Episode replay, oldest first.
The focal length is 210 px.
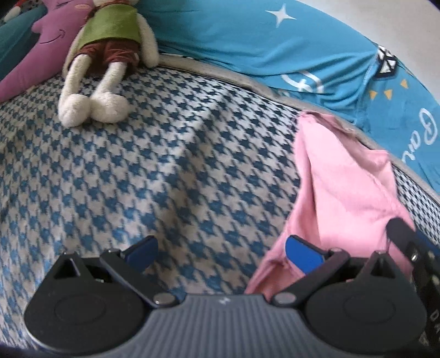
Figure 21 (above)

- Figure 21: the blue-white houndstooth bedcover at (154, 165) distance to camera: 20.1 centimetres.
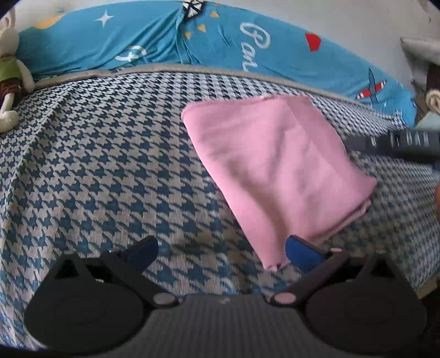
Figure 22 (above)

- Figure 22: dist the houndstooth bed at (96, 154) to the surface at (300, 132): 26.4 centimetres.
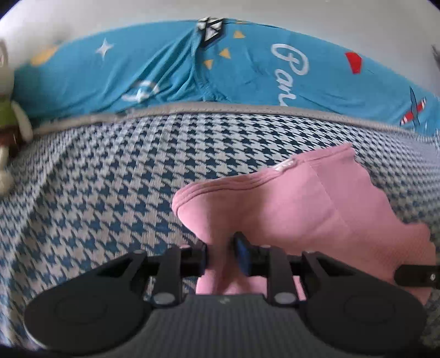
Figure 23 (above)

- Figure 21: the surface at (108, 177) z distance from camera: 18.4 centimetres.
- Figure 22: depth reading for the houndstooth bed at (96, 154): 20.9 centimetres.
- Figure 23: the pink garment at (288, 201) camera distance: 16.6 centimetres.
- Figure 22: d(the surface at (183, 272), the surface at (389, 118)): 91.3 centimetres.
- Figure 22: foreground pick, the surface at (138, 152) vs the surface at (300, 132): The surface at (138, 152).
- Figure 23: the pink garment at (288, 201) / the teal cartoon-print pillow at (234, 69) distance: 28.5 centimetres.
